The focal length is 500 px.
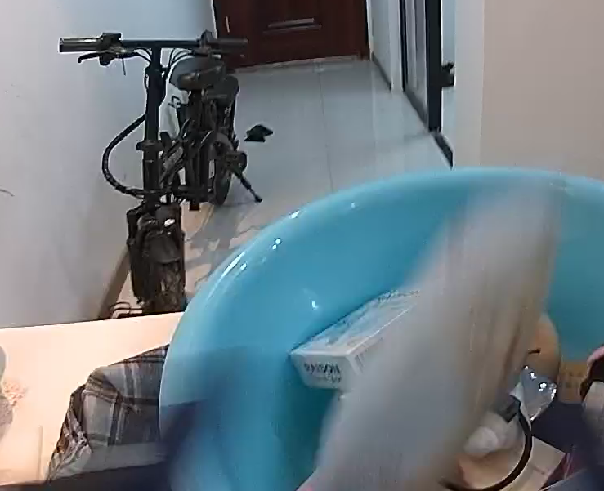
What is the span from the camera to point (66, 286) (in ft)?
4.39

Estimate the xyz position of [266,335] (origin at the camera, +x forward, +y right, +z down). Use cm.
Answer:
(26.4, -2.0, 4.8)

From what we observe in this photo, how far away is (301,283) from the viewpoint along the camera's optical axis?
287mm

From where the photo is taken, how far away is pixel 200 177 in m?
1.71

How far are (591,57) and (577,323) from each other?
1329mm

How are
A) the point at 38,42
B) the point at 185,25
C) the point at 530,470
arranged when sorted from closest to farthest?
the point at 530,470 → the point at 38,42 → the point at 185,25

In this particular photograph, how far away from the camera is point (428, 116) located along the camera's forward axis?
2490mm

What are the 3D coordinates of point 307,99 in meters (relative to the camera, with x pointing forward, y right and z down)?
(3.126, 0.023, -0.934)

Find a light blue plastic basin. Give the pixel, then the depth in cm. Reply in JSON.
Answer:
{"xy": [297, 255], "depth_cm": 28.6}

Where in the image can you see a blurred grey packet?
(444, 369)

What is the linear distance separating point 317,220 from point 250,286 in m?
0.06

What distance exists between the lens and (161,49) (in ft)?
3.78

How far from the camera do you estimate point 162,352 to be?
1.137 feet

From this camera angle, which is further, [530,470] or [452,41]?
[452,41]

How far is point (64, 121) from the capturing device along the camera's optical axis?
4.551ft

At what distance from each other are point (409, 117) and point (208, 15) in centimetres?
177.0

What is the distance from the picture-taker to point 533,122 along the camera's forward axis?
54.48 inches

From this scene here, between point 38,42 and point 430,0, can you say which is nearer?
point 38,42

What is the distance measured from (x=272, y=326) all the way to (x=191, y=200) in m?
1.49
